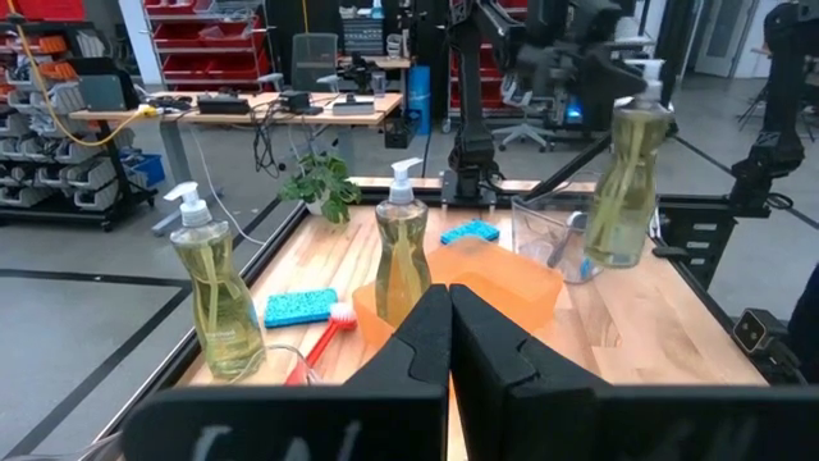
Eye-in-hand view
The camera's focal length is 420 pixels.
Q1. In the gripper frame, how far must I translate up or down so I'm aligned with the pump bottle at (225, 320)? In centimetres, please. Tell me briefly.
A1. Estimate: 20.5 cm down.

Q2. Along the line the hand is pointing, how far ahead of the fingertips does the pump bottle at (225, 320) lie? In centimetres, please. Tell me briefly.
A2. It's 32.3 cm.

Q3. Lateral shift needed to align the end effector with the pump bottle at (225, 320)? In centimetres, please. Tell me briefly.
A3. Should be 23.1 cm left.

